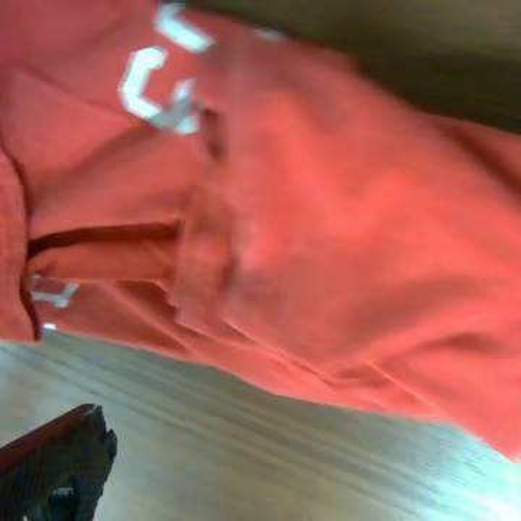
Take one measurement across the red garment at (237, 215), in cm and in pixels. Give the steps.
Real size ≈ 14.7 cm
Endpoints: (204, 363), (278, 35)
Size in the image = √((278 - 204)² + (363 - 35)²) = 336 px
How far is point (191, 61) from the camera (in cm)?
19.3
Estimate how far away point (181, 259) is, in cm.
20.7
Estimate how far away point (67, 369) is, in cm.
28.1
